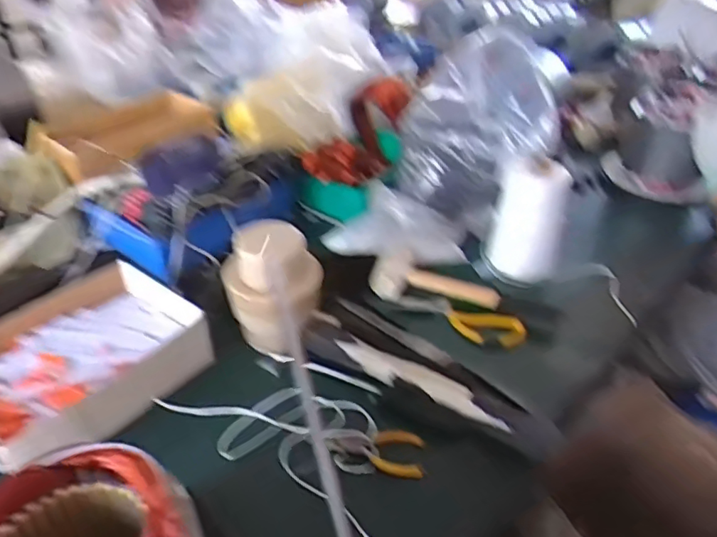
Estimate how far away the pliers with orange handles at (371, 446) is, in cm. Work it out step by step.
Opposite edges: (325, 442), (424, 445)
True size ≈ 10.5 cm
Size in the image = √((424 − 325)² + (445 − 442)²) = 99 px
Focal length ≈ 540 px
Distance = focal length × true size / size in the image = 540 × 10.5 / 99 = 57.3 cm
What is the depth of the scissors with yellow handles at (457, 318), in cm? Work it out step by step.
Opposite edges: (392, 303), (526, 337)
True size ≈ 18.7 cm
Size in the image = √((526 − 392)² + (337 − 303)²) = 138 px
Distance = focal length × true size / size in the image = 540 × 18.7 / 138 = 73.2 cm
